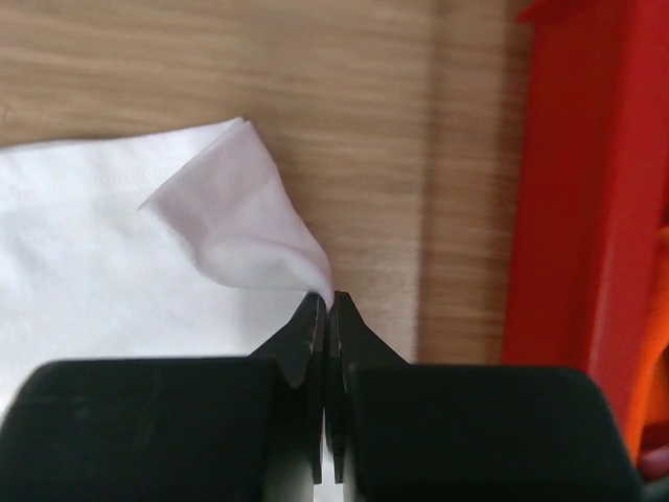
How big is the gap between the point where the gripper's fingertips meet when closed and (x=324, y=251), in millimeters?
27

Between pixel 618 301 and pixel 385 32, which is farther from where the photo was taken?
pixel 385 32

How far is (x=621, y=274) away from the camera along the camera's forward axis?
9.9 cm

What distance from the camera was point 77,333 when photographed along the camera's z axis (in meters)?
0.166

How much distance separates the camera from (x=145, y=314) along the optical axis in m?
0.166

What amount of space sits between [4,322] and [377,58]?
0.182 meters

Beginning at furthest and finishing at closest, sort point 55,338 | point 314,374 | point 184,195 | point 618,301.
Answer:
point 55,338 > point 184,195 > point 618,301 > point 314,374

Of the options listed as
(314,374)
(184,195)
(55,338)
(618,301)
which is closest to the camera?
(314,374)

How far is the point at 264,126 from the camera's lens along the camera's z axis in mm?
159

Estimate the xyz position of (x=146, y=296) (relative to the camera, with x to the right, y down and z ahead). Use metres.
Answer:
(-0.077, 0.019, 0.165)

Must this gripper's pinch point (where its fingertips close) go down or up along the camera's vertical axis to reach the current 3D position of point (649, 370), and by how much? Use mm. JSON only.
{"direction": "down", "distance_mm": 22}

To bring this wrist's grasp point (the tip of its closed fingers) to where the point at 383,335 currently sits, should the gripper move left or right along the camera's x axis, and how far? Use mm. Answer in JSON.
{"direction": "right", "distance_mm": 23}

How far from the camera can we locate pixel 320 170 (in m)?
0.163

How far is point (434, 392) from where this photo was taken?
33mm

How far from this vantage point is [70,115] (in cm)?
15.4

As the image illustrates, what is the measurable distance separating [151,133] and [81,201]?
0.124 feet

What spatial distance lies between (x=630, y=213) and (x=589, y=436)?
0.279 feet

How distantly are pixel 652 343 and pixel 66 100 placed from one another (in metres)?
0.223

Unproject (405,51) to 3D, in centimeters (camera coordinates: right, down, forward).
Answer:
(2.7, -7.7, 15.7)

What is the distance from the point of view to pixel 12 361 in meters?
0.167

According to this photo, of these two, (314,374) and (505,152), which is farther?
(505,152)

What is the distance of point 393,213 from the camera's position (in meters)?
0.168

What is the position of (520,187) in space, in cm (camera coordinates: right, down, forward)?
(7.5, -2.5, 16.5)

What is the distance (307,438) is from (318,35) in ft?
0.472

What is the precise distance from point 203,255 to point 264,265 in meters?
0.023

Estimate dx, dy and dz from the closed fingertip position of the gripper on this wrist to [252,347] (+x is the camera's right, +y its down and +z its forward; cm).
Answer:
(-3.2, 2.2, 2.0)
